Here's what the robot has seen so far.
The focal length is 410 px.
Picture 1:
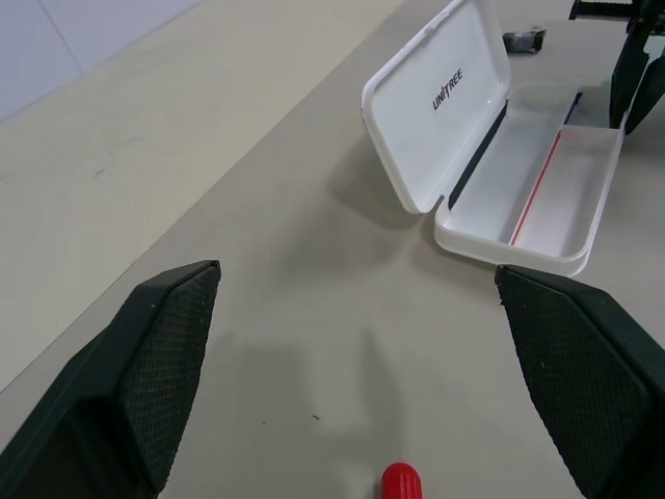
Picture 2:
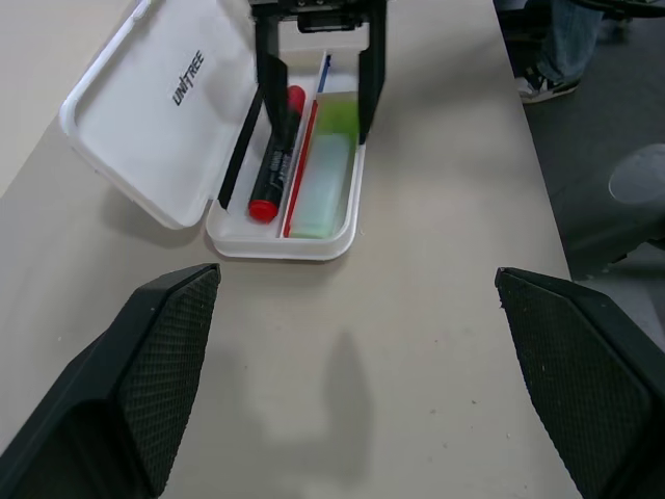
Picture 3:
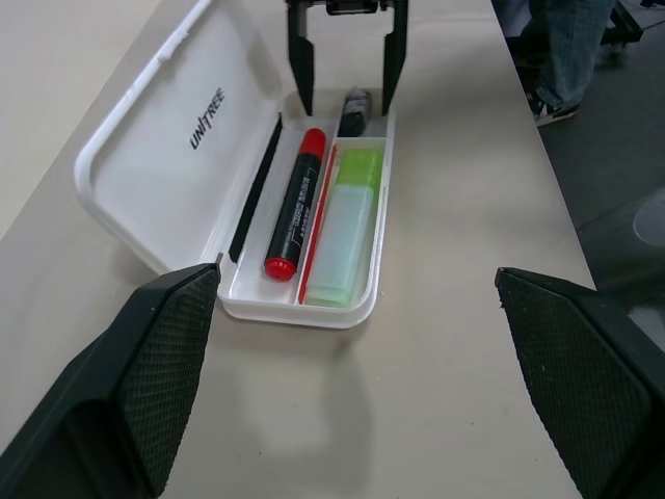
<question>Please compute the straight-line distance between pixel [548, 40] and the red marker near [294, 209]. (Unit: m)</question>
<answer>1.145 m</answer>
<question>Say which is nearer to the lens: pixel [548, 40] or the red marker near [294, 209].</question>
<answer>The red marker near [294, 209]</answer>
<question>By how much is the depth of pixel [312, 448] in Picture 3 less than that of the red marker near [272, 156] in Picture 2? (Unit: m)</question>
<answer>0.064 m</answer>
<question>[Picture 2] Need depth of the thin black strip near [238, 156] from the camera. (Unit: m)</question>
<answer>0.247 m</answer>
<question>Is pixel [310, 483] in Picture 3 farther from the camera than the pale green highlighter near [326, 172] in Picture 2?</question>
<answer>No</answer>
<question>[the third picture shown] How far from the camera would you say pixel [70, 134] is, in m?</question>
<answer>0.371 m</answer>
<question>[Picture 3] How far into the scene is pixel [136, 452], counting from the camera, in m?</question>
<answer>0.062 m</answer>
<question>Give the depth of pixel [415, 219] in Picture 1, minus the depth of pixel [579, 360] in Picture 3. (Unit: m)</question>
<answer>0.207 m</answer>
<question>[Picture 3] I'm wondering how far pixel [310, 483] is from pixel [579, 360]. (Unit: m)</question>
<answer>0.137 m</answer>
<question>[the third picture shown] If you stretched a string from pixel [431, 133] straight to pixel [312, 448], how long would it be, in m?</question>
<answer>0.219 m</answer>
